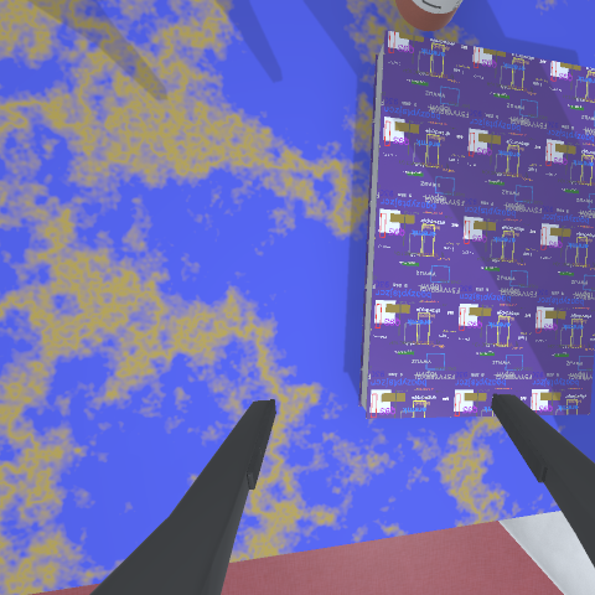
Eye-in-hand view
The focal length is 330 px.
Looking at the gripper, is the book at x=481, y=231 off to its left or its right? Return JSON.
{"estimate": "right"}
What is the two-direction offset between the gripper axis and the surface at x=140, y=498, in millimetres? Return JSON. Positive means right and down.
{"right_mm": -138, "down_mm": 126}
what depth is the book at x=481, y=231 at
Use millimetres. Return JSON.
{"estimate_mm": 216}
How far must the jaws travel forward to reach the level of the surface at x=140, y=498, in millimetres? Return JSON.
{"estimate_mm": 73}
